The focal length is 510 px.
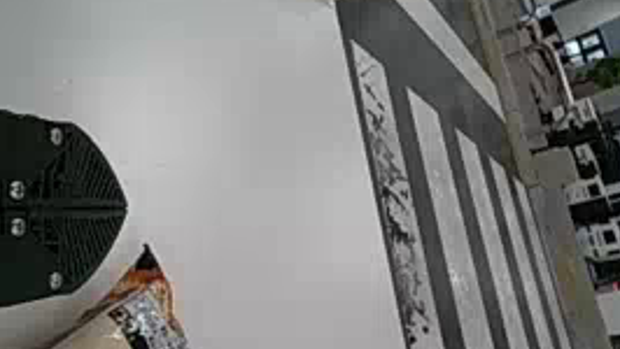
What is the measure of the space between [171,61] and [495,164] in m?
5.083

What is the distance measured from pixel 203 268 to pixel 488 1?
24.826 feet

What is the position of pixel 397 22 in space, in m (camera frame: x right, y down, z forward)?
(0.618, -1.092, 3.752)

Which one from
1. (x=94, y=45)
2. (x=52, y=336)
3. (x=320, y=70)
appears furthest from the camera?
(x=320, y=70)

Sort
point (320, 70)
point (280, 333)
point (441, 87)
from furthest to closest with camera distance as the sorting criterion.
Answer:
point (441, 87)
point (320, 70)
point (280, 333)

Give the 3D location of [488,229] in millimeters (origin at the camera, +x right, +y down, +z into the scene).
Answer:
(1401, 438, 4082)

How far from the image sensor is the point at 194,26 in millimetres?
409

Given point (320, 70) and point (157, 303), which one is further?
point (320, 70)

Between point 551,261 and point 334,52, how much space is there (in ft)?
20.120

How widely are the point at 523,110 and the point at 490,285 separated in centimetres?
392.6

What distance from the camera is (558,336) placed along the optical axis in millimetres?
5041

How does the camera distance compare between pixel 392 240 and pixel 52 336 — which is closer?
pixel 52 336

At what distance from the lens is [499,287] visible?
380.9 centimetres

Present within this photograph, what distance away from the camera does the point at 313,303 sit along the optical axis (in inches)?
16.42

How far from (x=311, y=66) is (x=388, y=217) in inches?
79.92

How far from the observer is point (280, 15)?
0.540 metres

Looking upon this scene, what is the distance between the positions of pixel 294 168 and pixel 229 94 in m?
0.092

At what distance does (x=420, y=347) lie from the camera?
2368mm

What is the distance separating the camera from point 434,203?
3.184 metres

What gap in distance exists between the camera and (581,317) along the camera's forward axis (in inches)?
238.40

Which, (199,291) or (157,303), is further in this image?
(199,291)

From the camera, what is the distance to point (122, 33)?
339 mm

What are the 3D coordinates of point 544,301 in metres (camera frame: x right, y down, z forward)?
(2.255, 1.235, 4.972)
